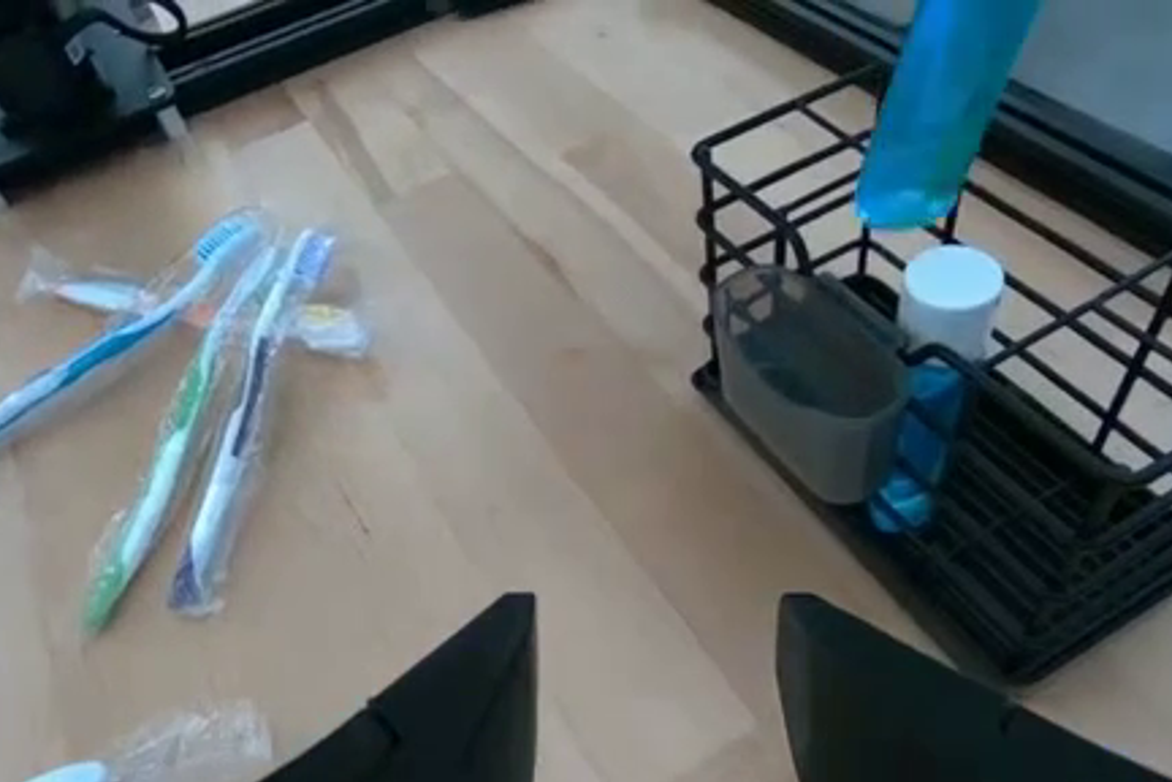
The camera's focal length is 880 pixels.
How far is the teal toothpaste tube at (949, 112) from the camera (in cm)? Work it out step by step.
True size ≈ 2.4 cm
Opposite edges: (887, 85), (987, 128)
Size in the image = √((987 − 887)² + (128 − 85)²) = 109 px
Depth = focal length × true size ÷ size in the image = 880 × 2.4 ÷ 109 = 19.4 cm
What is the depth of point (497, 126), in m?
0.47
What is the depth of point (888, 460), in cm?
22.2
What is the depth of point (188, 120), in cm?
52.1
